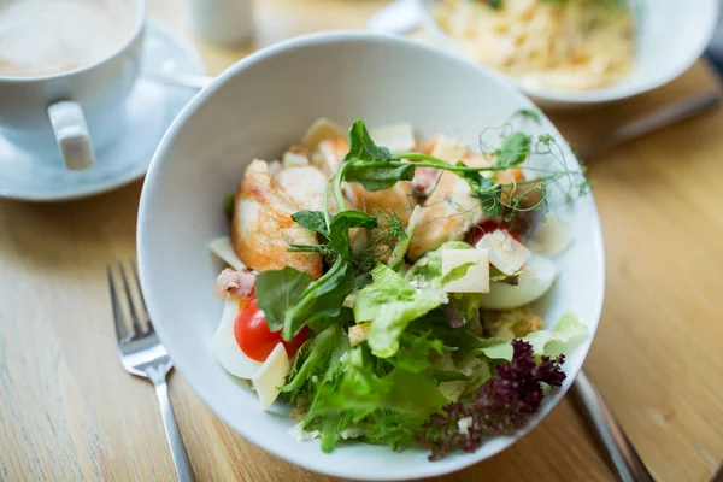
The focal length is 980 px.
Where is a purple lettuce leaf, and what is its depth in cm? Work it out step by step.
Pixel: (494, 404)
Endpoints: (428, 448), (563, 356)
Size in pixels = √((563 − 428)² + (448 − 356)²) = 163 px
Real size ≈ 6.3 cm
Depth = focal length × real size ÷ size in pixels = 980 × 6.3 ÷ 163 = 37.9 cm
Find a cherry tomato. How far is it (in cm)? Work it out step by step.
Pixel: (262, 334)
Endpoints: (234, 321), (298, 350)
Size in pixels = √((298 − 234)² + (350 − 321)²) = 70 px
Real size ≈ 2.9 cm
Depth = focal length × real size ÷ size in pixels = 980 × 2.9 ÷ 70 = 40.6 cm
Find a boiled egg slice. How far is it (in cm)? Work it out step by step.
Pixel: (231, 346)
Endpoints: (224, 300), (242, 377)
Size in pixels = √((242 − 224)² + (377 − 300)²) = 79 px
Real size ≈ 3.3 cm
Depth = focal length × real size ÷ size in pixels = 980 × 3.3 ÷ 79 = 40.9 cm
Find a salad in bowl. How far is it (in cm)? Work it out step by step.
Pixel: (398, 283)
Endpoints: (217, 327), (568, 244)
Size in pixels = √((568 − 217)² + (327 − 244)²) = 361 px
Real size ≈ 15.0 cm
Depth = focal length × real size ÷ size in pixels = 980 × 15.0 ÷ 361 = 40.7 cm
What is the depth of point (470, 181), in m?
0.428
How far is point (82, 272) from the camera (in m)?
0.464
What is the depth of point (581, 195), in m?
0.435
